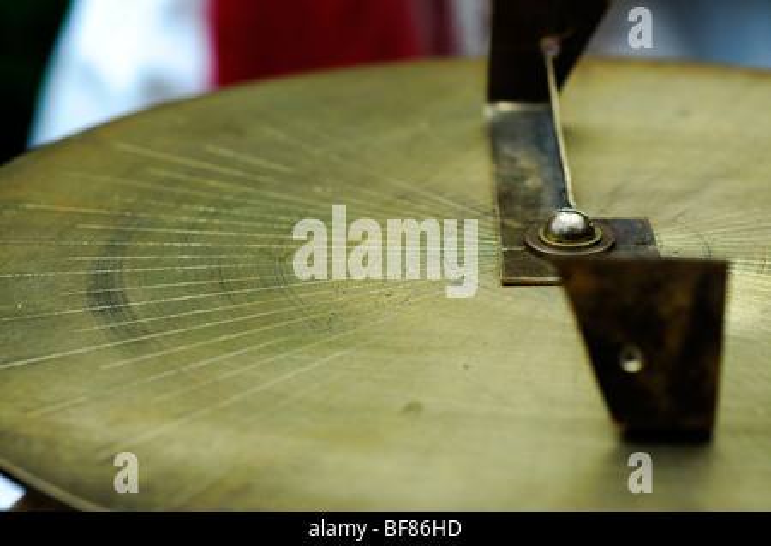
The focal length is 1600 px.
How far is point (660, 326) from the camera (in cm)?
24.2
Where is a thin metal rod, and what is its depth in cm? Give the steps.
Pixel: (555, 110)
Opposite edges: (547, 36), (573, 207)
Size in pixels = sqrt((573 - 547)^2 + (207 - 36)^2) = 173 px
Actual size ≈ 3.9 cm
Depth = focal length * actual size / size in pixels = 1600 * 3.9 / 173 = 36.1 cm
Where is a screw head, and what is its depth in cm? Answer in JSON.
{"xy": [567, 228], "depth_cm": 29.6}
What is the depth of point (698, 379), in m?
0.243
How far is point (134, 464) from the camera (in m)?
0.244
